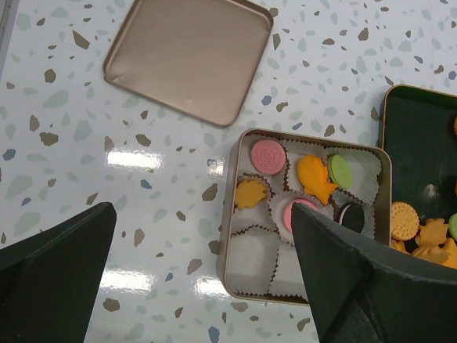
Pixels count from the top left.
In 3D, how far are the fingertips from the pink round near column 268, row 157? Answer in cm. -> approximately 23.3 cm
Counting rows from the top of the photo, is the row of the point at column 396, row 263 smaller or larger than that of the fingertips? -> larger
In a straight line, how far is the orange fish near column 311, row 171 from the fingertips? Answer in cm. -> approximately 25.7 cm
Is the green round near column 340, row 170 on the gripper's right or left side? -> right
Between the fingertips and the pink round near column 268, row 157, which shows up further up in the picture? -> the pink round near column 268, row 157
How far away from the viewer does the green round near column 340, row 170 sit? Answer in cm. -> approximately 37.5 cm
